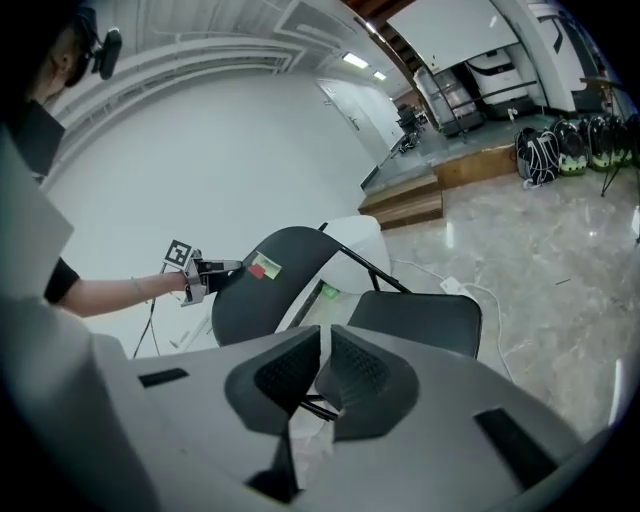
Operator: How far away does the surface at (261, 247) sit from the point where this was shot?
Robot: 42.3 cm
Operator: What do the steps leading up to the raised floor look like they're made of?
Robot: They look like they're made of wood.
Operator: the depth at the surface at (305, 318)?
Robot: 132.2 cm
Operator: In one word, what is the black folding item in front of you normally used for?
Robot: Sitting
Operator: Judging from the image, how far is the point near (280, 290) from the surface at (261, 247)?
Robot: 13.7 cm
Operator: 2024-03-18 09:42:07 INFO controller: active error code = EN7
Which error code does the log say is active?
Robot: The log gives the active error code as EN7.
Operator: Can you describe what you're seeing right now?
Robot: A person wearing a gripper device on one hand is reaching toward a black folding chair in a white-walled room with a shiny grey floor.
